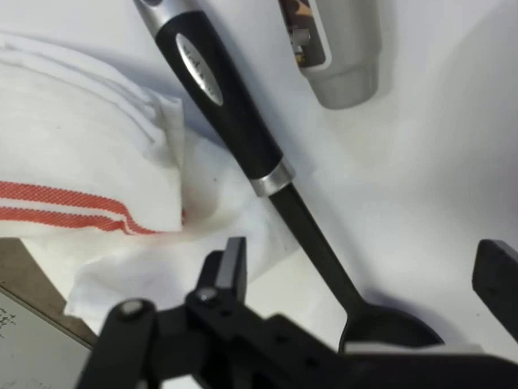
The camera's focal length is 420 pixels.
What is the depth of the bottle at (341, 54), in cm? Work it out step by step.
Physical span ~ 4.0 cm
Endpoints: (295, 54), (379, 54)
Span in the image = 379 - 295 = 84 px
Depth = focal length * physical span / span in the image = 420 * 4.0 / 84 = 20.0 cm
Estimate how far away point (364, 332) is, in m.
0.274
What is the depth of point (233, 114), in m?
0.209
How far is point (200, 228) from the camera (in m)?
0.248
